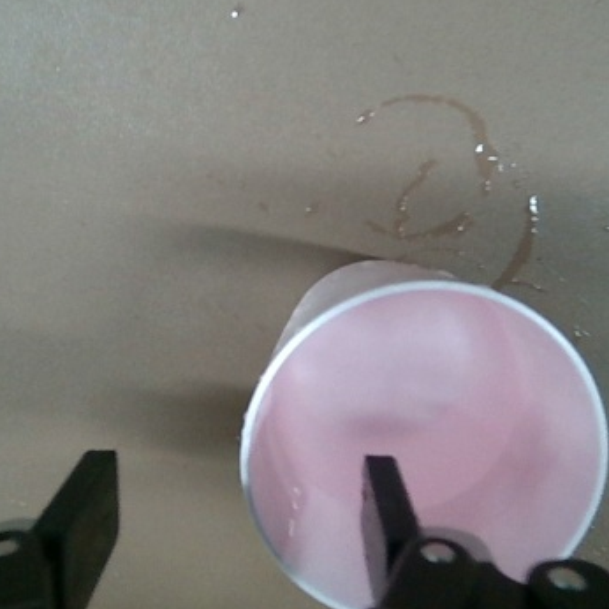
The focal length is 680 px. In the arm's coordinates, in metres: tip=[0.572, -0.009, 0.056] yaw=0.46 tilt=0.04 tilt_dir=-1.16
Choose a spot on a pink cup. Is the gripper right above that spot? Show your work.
Pink cup: pixel (414, 365)
Spot straight below the gripper: (251, 415)
Gap right in the image ~ 0.052 m
Gap up in the image ~ 0.020 m
Image right, in the arm's axes = (cos(yaw), sin(yaw)) = (cos(0.46), sin(0.46)) = (0.896, 0.444)
Image up, in the arm's axes = (-sin(yaw), cos(yaw)) = (-0.444, 0.896)
Move = gap right * image right + gap up * image up = 0.052 * (0.896, 0.444) + 0.020 * (-0.444, 0.896) = (0.038, 0.041) m
Target = tip + move = (0.572, -0.009) + (0.038, 0.041) = (0.610, 0.032) m
Length of the move = sqrt(0.038**2 + 0.041**2) = 0.056 m
Lined up (within 0.02 m)? 0.056 >= 0.02, so no
